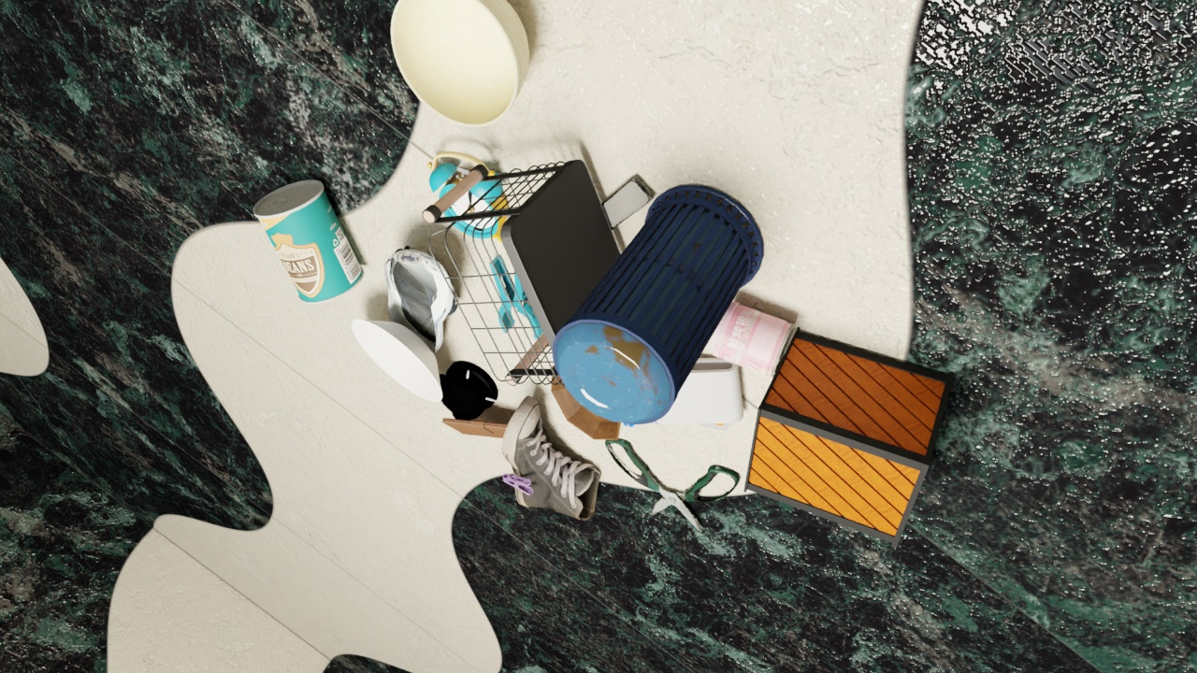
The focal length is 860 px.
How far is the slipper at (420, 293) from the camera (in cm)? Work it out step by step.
Edge pixels: (431, 254), (431, 348)
Physical size across the view: about 13.1 cm
Size in the image = 348 - 254 = 94 px
Distance from the camera = focal length * physical size / size in the image = 860 * 13.1 / 94 = 119.9 cm
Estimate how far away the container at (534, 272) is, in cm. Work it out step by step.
Edge pixels: (534, 167), (534, 384)
Physical size across the view: about 24.7 cm
Size in the image = 384 - 167 = 217 px
Distance from the camera = focal length * physical size / size in the image = 860 * 24.7 / 217 = 97.9 cm
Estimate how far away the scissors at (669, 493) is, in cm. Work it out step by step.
Edge pixels: (604, 444), (739, 480)
Physical size across the view: about 20.2 cm
Size in the image = sqrt((739 - 604)^2 + (480 - 444)^2) = 140 px
Distance from the camera = focal length * physical size / size in the image = 860 * 20.2 / 140 = 124.1 cm
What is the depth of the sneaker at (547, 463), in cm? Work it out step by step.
Edge pixels: (507, 424), (590, 517)
Physical size across the view: about 18.7 cm
Size in the image = sqrt((590 - 507)^2 + (517 - 424)^2) = 125 px
Distance from the camera = focal length * physical size / size in the image = 860 * 18.7 / 125 = 128.7 cm
